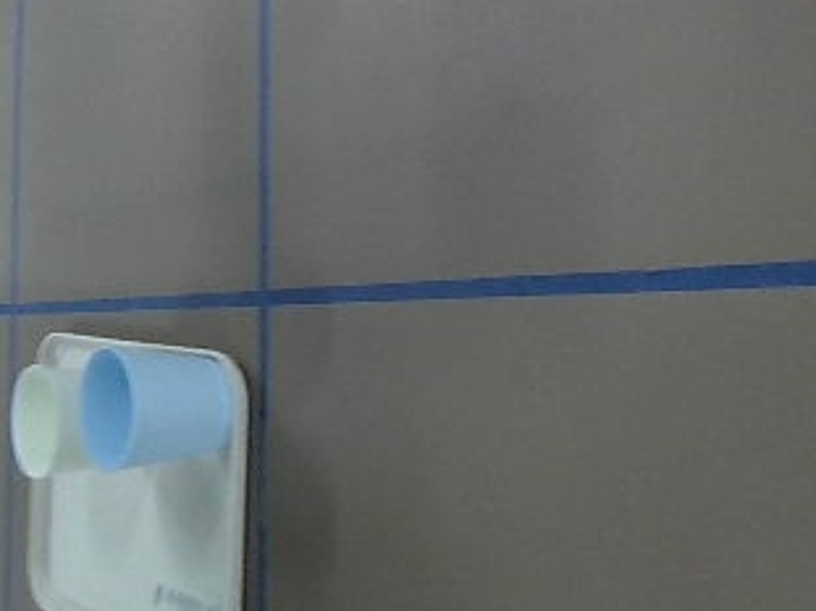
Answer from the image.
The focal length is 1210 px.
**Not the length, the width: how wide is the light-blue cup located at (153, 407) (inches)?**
2.7 in, roughly.

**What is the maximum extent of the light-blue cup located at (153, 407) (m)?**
I'd guess 0.096 m.

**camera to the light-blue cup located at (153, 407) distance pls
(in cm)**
The depth is 72.3 cm.

